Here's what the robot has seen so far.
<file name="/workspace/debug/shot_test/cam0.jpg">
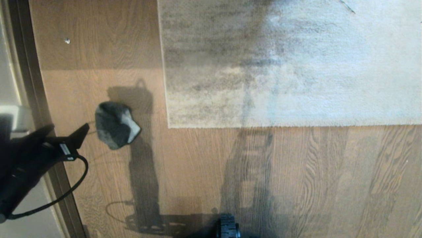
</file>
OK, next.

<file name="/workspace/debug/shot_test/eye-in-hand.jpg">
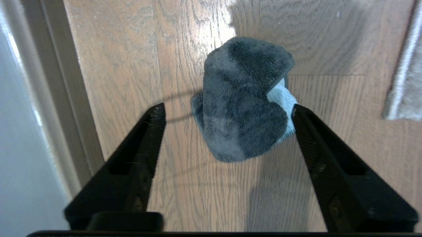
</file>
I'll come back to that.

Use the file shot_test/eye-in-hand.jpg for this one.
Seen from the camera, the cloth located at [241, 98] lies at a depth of 24.3 centimeters.
